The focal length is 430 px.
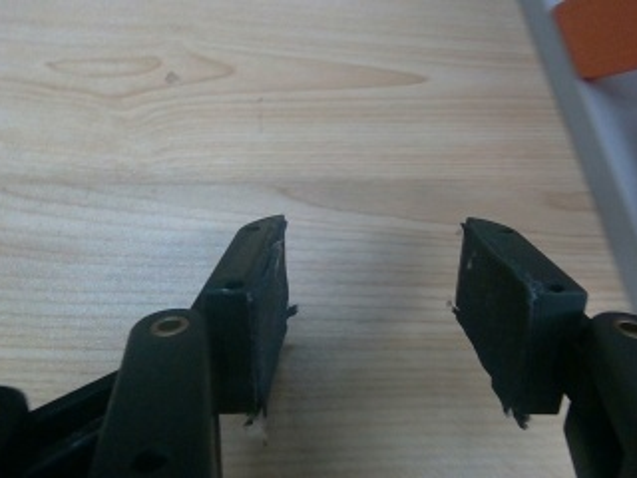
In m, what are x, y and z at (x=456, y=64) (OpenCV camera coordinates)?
(0.055, -0.070, 0.170)

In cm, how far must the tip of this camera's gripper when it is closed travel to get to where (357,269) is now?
1.6

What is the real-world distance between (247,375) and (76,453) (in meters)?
0.027

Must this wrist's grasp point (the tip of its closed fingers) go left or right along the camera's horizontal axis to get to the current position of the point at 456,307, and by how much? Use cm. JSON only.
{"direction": "right", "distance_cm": 2.6}

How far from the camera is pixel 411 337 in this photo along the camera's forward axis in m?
0.121

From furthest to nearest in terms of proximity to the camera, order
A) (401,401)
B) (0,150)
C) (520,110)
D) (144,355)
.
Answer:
(520,110) → (0,150) → (401,401) → (144,355)

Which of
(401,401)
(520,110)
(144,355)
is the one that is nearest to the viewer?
(144,355)

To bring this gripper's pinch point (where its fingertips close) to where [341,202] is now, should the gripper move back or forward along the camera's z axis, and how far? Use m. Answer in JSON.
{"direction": "forward", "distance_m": 0.025}

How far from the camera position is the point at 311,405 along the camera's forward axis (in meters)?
0.111

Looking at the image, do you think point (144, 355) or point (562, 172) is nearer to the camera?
point (144, 355)

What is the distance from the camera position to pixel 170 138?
0.143 meters

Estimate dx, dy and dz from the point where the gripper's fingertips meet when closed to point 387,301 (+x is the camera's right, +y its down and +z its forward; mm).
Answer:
(6, 11, 12)

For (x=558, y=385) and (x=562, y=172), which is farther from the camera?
(x=562, y=172)

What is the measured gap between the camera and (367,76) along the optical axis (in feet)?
0.535

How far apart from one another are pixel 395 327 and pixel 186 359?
72mm

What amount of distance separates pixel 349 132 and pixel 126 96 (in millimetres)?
77

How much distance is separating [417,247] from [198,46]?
10.9 cm

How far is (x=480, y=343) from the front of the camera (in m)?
0.091

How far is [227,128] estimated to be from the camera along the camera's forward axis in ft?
0.481

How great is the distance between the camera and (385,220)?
137 mm

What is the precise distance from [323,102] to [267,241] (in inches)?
3.29

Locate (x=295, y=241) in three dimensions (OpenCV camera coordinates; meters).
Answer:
(-0.007, 0.001, 0.131)

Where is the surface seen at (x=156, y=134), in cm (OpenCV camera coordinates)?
(-5.3, -3.4, 14.3)

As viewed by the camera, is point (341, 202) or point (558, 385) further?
point (341, 202)

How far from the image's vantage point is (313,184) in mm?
140

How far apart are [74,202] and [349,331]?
89 millimetres

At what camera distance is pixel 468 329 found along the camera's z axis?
0.103 meters
